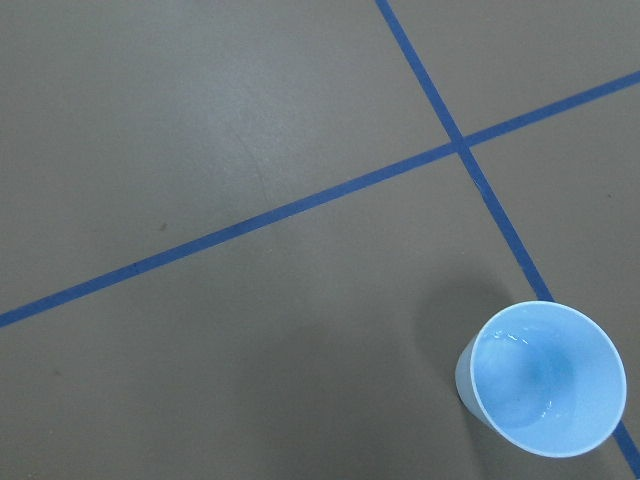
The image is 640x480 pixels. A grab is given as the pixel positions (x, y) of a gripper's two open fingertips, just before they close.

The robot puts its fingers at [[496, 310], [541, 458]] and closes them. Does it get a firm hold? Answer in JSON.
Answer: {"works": true}

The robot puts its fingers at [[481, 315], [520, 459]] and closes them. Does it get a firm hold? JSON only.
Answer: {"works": true}

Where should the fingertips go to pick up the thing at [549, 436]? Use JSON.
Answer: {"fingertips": [[483, 315], [529, 458]]}

